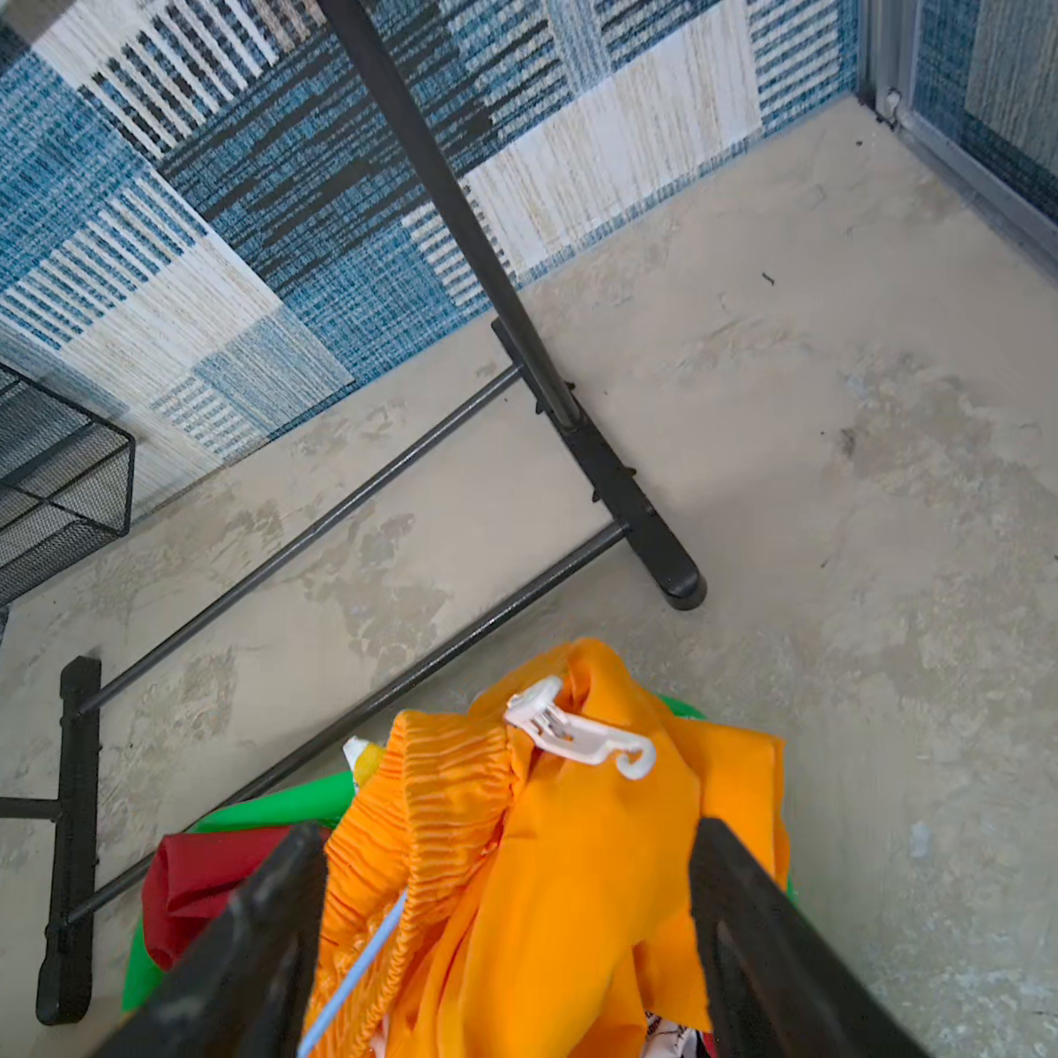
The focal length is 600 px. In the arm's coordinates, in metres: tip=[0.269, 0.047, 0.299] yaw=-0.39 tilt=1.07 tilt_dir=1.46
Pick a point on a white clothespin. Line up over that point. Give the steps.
White clothespin: at (570, 736)
Spot straight below the gripper: (748, 897)
Error right in the picture ≈ -0.026 m
Error up in the picture ≈ 0.040 m
Picture right, in the arm's axes = (cos(yaw), sin(yaw)) = (cos(-0.39), sin(-0.39)) = (0.925, -0.380)
Picture up, in the arm's axes = (-sin(yaw), cos(yaw)) = (0.380, 0.925)
Move = error right × picture right + error up × picture up = -0.026 × (0.925, -0.380) + 0.040 × (0.380, 0.925) = (-0.009, 0.047) m
Target = tip + move = (0.269, 0.047) + (-0.009, 0.047) = (0.260, 0.094) m
Distance to move = √((-0.009)² + 0.047²) = 0.048 m
Lined up already (within 0.02 m)? 0.048 ≥ 0.02, so no
